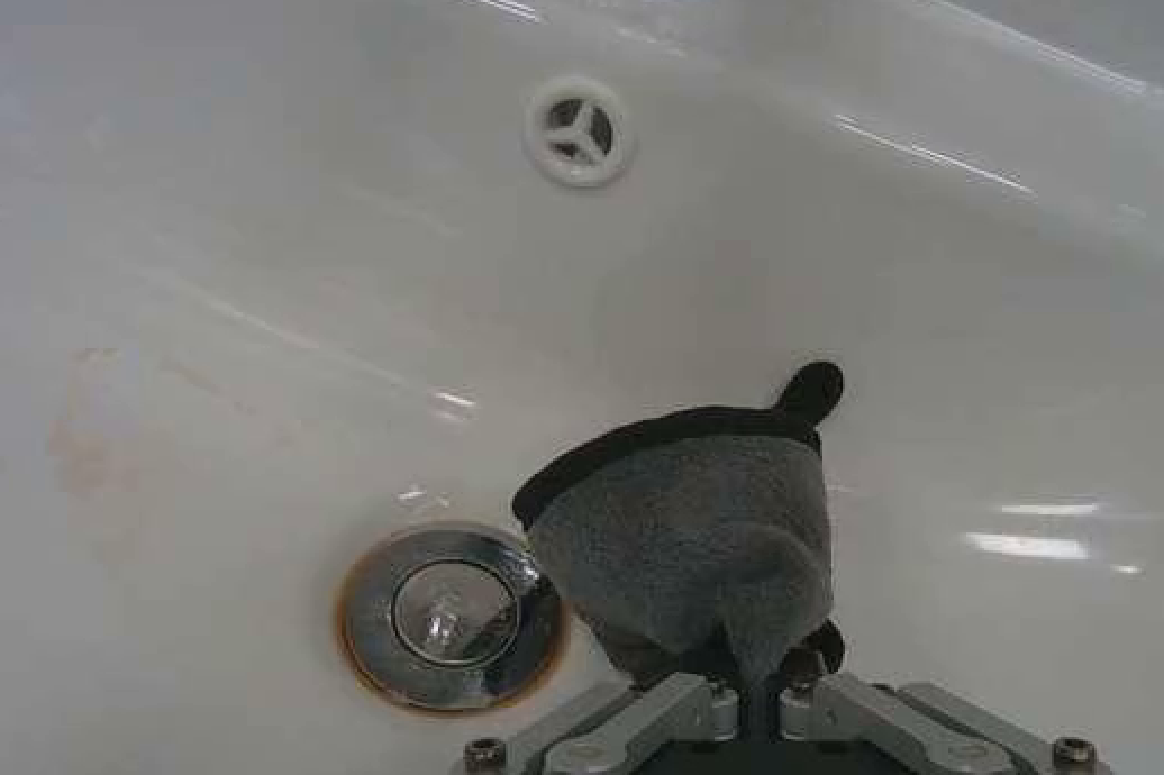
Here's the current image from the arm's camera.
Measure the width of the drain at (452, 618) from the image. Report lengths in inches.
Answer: around 2.3 in
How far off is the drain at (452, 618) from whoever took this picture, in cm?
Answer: around 23.7 cm
